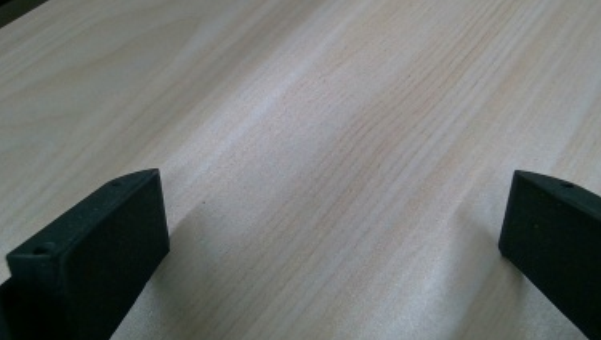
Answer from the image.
Would you say the surface at (345,174) lies more than 3.9 in from where the camera is? Return a boolean.
true

What's the camera's distance to the surface at (540,141)?
6.0 in

What's the straight distance from the surface at (135,37) over to the surface at (132,212)?
5.7 in

Given the surface at (85,268) and the surface at (202,281), return the one closer to the camera.
the surface at (85,268)

Tell me the distance between the camera and the surface at (215,117).
6.4 in

